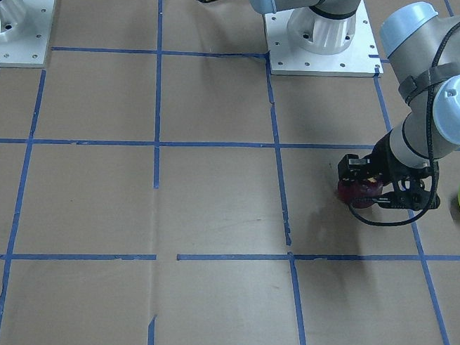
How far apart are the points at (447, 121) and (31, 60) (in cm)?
82.5
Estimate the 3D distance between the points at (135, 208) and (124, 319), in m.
0.20
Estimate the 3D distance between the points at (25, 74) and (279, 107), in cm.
54.3
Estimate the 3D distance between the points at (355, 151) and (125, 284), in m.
0.52
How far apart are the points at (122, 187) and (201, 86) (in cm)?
29.4
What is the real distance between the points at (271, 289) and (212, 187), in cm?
22.1
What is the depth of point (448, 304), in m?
0.83
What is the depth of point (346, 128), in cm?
101.3
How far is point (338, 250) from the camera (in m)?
0.88
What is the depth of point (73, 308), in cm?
80.3
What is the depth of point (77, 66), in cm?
106.0
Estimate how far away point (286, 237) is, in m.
0.88
